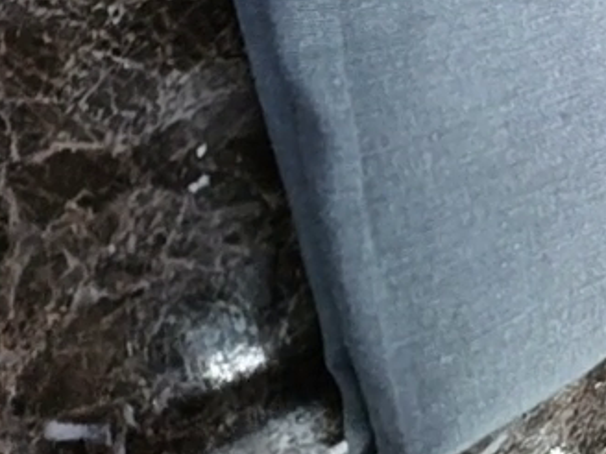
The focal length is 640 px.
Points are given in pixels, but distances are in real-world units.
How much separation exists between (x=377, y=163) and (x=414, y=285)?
25 mm

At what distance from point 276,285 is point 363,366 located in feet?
0.07

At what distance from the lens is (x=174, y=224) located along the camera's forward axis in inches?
3.80

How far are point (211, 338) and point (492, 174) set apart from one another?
0.204 ft

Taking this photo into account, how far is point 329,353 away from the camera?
11.2 centimetres

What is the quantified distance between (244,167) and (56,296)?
0.04m

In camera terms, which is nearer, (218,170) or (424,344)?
(218,170)

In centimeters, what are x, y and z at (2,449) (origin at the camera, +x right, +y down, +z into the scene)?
(-4.9, 3.6, 9.1)

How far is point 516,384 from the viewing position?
133mm

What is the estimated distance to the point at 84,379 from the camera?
0.10 meters

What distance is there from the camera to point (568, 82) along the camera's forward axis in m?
0.12

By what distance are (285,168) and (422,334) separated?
45mm

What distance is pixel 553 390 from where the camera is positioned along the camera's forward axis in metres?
0.14

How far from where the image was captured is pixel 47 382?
3.65 inches

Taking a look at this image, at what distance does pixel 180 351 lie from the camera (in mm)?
102

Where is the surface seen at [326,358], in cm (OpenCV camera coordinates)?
(0.4, 2.4, 11.4)

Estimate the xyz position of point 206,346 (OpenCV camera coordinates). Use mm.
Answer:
(-16, 20, 103)

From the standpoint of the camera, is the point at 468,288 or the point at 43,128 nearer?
the point at 43,128

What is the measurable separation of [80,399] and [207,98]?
52 mm

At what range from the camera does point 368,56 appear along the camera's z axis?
0.340ft
